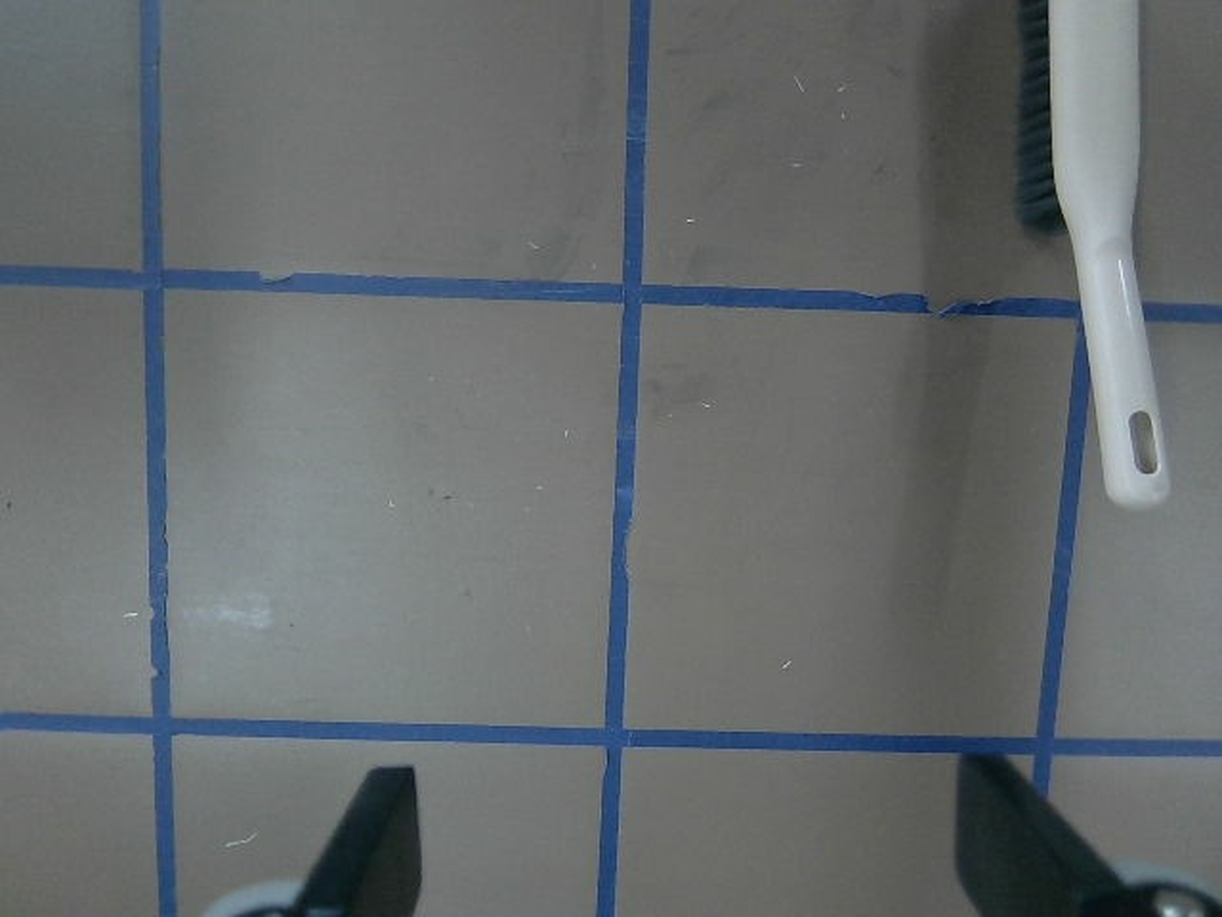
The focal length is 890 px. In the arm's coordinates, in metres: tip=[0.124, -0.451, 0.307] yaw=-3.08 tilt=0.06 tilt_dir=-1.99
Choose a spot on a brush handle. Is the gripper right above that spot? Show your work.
Brush handle: pixel (1093, 33)
Where the gripper would land: (627, 540)
Gap right in the picture: about 0.211 m
Gap up in the picture: about 0.231 m
Picture right, in the arm's axes = (cos(yaw), sin(yaw)) = (cos(-3.08), sin(-3.08)) = (-0.998, -0.062)
Picture up, in the arm's axes = (-sin(yaw), cos(yaw)) = (0.062, -0.998)
Move = gap right * picture right + gap up * picture up = 0.211 * (-0.998, -0.062) + 0.231 * (0.062, -0.998) = (-0.196, -0.244) m
New position = tip + move = (0.124, -0.451) + (-0.196, -0.244) = (-0.072, -0.695) m
Length of the move = sqrt((-0.196)^2 + (-0.244)^2) = 0.313 m
Lined up (within 0.02 m)? 0.313 >= 0.02, so no
